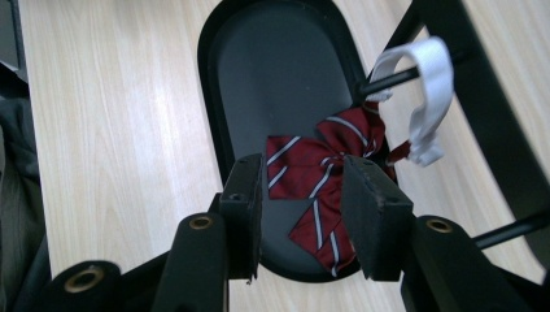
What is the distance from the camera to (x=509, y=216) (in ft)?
0.884

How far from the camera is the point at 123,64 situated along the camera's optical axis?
317 mm

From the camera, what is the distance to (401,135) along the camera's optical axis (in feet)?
0.939

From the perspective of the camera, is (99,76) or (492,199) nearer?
(492,199)

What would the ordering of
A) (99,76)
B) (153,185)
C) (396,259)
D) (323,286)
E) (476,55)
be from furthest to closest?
(99,76)
(153,185)
(323,286)
(476,55)
(396,259)

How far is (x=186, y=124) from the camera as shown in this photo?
0.302 meters

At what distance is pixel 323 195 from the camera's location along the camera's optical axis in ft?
0.893

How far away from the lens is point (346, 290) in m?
0.268

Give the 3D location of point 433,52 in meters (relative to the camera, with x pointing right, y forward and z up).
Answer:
(0.057, 0.100, 0.037)

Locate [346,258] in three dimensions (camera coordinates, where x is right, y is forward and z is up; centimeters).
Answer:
(6.5, 25.2, -9.1)

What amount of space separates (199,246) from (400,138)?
0.883 ft

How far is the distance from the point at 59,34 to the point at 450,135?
17.67 inches

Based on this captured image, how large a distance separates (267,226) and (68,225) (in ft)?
0.685

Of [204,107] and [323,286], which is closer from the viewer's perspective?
[323,286]

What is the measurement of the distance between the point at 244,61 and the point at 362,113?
5.40 inches

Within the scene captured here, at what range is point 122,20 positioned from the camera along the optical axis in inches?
12.82

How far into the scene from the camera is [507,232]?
0.347 feet
